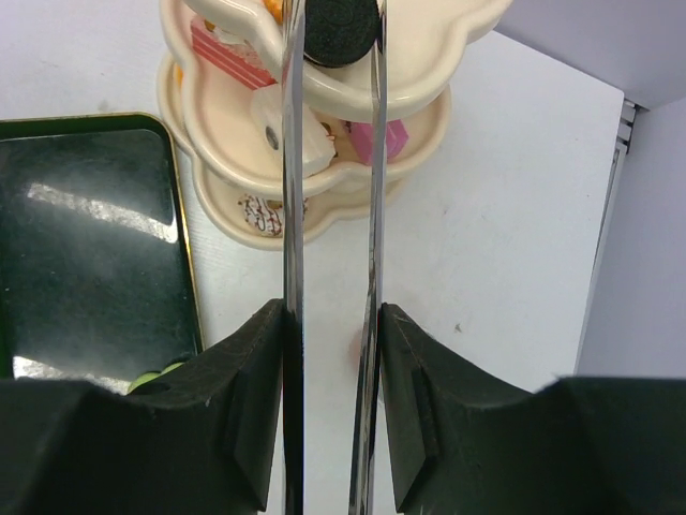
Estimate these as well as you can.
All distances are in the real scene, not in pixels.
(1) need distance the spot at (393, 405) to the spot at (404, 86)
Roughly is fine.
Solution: 166 mm
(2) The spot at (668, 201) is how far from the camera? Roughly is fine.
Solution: 554 mm
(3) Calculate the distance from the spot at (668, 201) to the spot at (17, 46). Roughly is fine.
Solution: 769 mm
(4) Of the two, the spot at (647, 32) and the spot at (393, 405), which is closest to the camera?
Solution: the spot at (393, 405)
